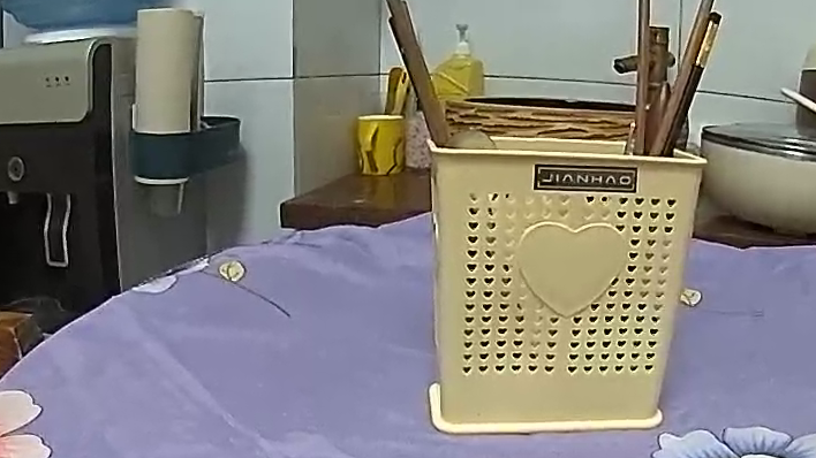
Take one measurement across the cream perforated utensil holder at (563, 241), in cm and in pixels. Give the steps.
Real size ≈ 13.3 cm
Edges: (434, 284), (681, 286)
Apparent size = √((681 - 434)² + (286 - 284)²) = 247 px
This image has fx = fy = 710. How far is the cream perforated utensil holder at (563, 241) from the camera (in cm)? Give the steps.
Depth = focal length · real size / apparent size = 710 · 13.3 / 247 = 38.2 cm
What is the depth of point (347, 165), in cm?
125.5
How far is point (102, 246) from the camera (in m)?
0.88
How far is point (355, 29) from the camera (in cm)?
123.4
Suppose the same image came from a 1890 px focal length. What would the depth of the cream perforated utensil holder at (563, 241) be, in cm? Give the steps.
Depth = focal length · real size / apparent size = 1890 · 13.3 / 247 = 101.8 cm
